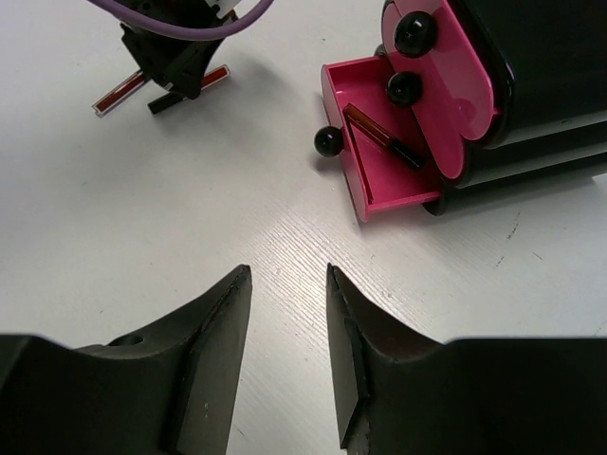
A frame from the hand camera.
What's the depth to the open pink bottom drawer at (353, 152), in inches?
13.6 in
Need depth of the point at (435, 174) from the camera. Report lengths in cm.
36.0 cm
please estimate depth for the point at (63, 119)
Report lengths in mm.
430 mm
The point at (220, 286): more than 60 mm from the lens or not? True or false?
true
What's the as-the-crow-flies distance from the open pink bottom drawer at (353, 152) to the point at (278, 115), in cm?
12.5 cm
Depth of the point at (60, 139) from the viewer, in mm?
421 mm
